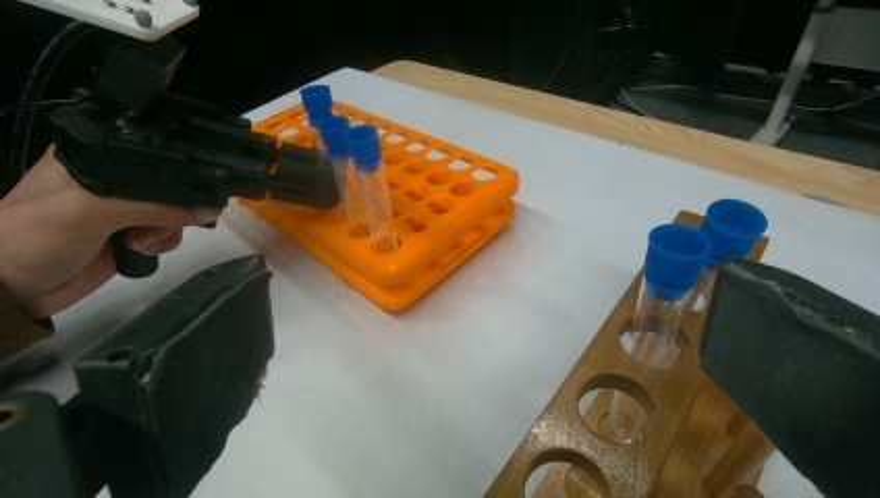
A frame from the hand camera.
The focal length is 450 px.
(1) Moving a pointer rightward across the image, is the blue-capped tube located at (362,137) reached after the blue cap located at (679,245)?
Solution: No
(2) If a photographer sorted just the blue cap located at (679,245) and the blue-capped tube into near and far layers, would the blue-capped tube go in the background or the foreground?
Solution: The background
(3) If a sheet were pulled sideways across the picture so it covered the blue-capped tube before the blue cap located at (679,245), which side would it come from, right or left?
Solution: Left
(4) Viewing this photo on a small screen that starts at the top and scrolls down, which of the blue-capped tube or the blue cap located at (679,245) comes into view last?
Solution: The blue cap
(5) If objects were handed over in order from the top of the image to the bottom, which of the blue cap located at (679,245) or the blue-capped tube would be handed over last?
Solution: The blue cap
